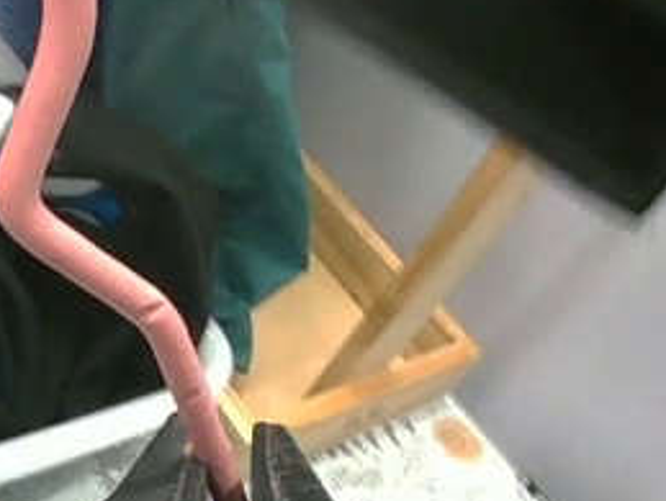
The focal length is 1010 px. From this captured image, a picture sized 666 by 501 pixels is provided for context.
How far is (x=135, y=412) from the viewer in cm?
46.4

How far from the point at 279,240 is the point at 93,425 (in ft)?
0.61

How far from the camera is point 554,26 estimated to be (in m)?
0.13

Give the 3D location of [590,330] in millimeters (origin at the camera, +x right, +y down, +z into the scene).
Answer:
(182, 58, 737)

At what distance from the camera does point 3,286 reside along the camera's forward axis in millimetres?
437

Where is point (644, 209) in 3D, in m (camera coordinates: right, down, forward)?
(0.040, -0.005, 0.135)

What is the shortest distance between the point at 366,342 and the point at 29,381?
232 mm

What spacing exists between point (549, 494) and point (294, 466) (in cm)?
68.0

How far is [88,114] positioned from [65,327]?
0.10 meters

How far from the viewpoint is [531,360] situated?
30.40 inches

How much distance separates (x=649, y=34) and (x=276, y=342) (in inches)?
22.38

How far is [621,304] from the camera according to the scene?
0.72m

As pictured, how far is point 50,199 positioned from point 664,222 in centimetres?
41.8

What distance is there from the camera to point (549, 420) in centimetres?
77.2

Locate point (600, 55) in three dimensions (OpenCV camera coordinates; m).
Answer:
(0.034, -0.025, 0.134)

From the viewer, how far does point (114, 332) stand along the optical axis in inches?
19.01

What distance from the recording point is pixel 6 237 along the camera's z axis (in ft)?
1.48

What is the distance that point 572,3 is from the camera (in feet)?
0.43
